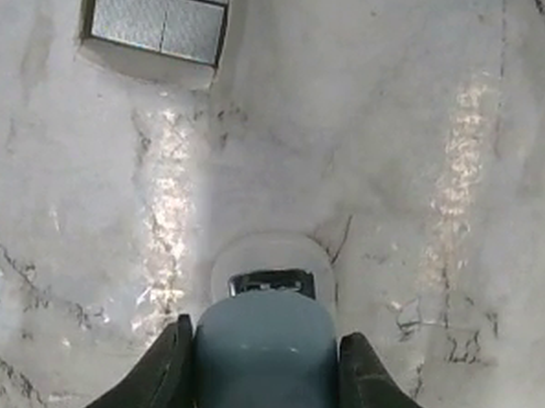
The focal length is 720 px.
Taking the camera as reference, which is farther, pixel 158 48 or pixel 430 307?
pixel 430 307

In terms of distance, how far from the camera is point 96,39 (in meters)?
0.16

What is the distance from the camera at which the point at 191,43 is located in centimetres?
15.6

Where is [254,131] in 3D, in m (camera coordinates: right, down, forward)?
(-0.004, -0.017, 0.169)

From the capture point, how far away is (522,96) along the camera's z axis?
0.541 ft

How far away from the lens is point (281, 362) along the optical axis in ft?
0.42

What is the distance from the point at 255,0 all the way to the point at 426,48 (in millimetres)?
39

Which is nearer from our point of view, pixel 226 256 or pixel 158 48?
pixel 158 48

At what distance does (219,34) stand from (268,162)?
0.03 meters

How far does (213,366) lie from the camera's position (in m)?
0.13

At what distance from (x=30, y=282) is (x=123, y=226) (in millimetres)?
29

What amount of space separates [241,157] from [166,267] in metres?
0.03

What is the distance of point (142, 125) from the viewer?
169 mm

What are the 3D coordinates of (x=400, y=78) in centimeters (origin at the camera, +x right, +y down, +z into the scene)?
(2.9, -2.8, 16.5)

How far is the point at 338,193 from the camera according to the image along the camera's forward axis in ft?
0.57

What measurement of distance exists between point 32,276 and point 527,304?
4.94 inches

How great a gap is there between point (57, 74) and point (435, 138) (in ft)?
0.29

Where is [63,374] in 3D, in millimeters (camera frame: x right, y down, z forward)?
(-55, 45, 189)

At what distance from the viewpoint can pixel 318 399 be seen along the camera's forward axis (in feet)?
0.43

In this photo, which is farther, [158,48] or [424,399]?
[424,399]

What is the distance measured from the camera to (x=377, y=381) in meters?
0.11
